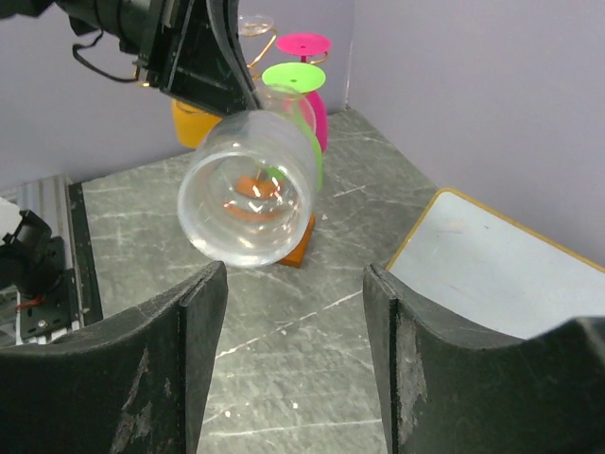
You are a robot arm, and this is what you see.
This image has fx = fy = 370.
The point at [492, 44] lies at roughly 0.594 m from the camera.
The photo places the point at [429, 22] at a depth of 0.689 m.
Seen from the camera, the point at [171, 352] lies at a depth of 0.082 m.
